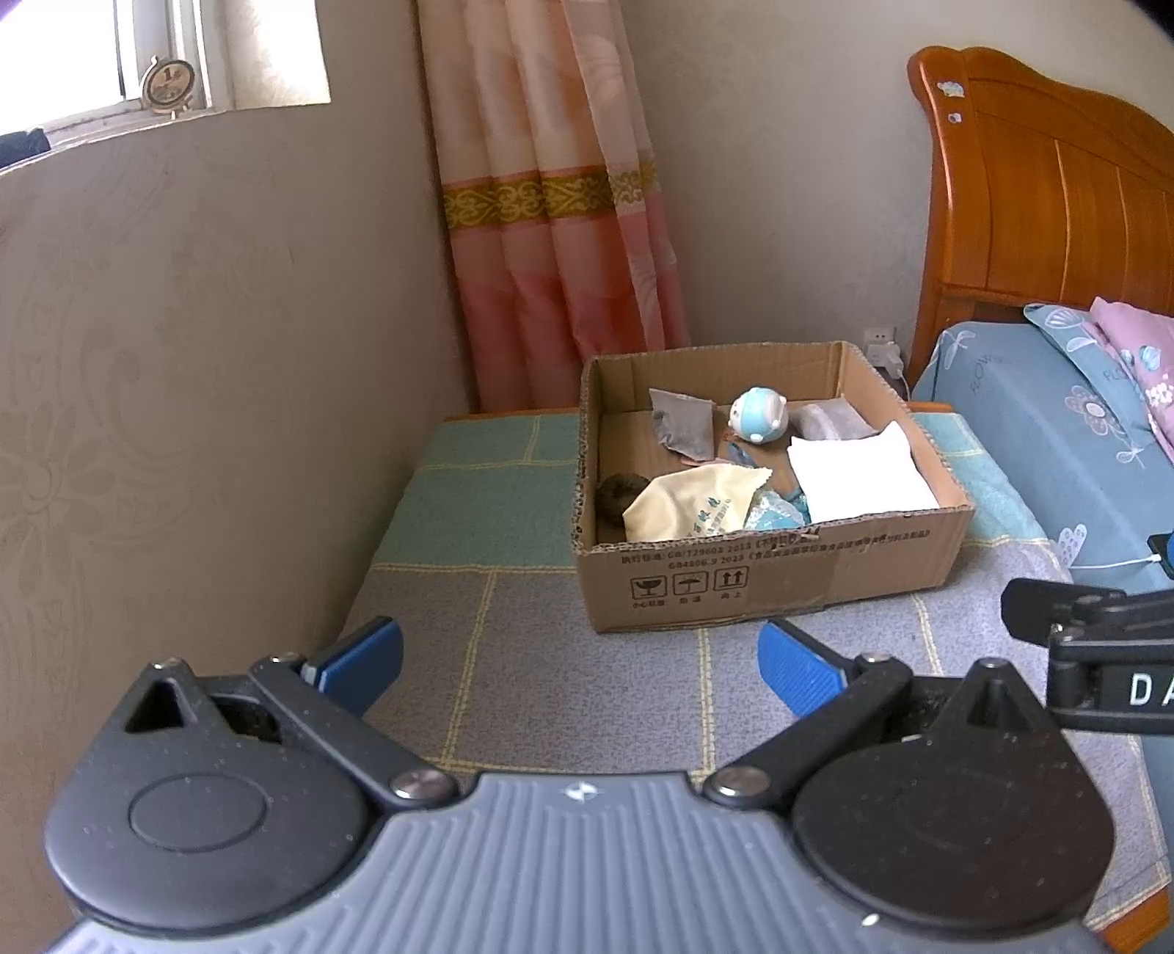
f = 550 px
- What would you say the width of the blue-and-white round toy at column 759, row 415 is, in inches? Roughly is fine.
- That'd be about 2 in.
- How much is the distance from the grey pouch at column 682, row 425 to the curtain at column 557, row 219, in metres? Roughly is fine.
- About 0.40 m.
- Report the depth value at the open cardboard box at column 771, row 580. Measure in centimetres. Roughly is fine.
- 31 cm from the camera.
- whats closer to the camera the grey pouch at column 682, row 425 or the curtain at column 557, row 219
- It looks like the grey pouch is nearer.
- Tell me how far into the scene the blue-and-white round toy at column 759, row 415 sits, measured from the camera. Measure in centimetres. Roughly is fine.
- Looks like 43 cm.
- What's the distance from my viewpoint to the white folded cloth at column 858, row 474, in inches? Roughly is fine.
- 15 in.
